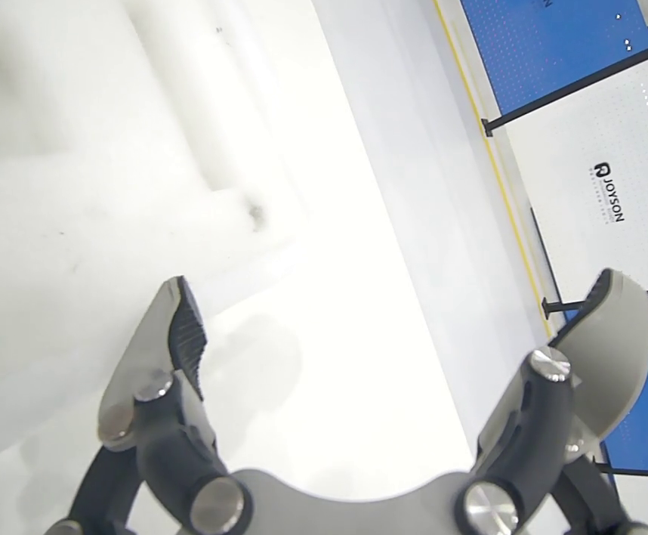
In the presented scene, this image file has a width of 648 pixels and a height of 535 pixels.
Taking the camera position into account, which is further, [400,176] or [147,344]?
[400,176]

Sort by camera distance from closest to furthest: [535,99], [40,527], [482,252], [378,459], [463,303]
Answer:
[40,527] → [378,459] → [463,303] → [482,252] → [535,99]

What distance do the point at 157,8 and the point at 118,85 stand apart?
50 millimetres

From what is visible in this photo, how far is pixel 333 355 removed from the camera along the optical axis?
26.2 centimetres

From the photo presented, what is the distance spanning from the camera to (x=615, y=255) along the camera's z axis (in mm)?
2251

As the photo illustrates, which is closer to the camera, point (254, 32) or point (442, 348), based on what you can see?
point (254, 32)

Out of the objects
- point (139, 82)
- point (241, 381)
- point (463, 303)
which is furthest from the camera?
point (463, 303)

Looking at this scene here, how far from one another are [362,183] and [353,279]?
9.3 cm

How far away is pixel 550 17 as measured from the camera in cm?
211.7

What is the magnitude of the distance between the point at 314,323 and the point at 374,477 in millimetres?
124

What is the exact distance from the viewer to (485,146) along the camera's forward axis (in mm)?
2490

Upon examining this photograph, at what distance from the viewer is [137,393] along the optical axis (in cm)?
8.7

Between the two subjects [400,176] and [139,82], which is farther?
[400,176]

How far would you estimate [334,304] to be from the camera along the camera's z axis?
27.3 centimetres

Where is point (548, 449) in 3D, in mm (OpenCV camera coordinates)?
(44, 36, 66)

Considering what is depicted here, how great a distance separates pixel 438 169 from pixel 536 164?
1.099 m

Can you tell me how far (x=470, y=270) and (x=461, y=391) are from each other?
2.147 ft

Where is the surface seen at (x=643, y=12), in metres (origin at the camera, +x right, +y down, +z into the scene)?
(1.843, -1.491, 1.788)

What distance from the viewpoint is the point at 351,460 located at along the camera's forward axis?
0.830 ft

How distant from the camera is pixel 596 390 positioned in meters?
0.080

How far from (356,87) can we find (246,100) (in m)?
1.499

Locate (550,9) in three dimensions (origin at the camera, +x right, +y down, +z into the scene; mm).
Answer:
(1435, -1667, 2104)

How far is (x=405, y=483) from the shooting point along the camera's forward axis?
0.285 metres
